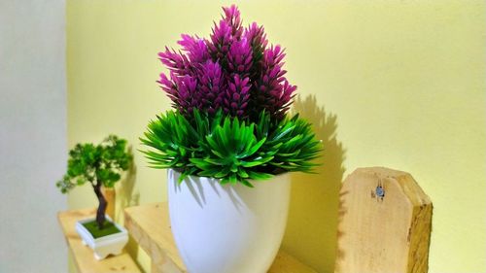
Say which is more distant from the camera: the white ceramic pot at column 104, row 241 or the artificial plant at column 228, row 108.
Answer: The white ceramic pot.
Guess how far the purple flower spike at column 228, row 72 is from the lens. Use m.
Answer: 0.333m.
How far is pixel column 387, row 231 from me, looking through this camera, in m?
Answer: 0.305m.
Range to pixel column 418, row 173, in m?
Answer: 0.310m.
Now find how far pixel column 78, row 171 is from the purple flower spike at column 228, row 72. Use m.
Answer: 0.467m.
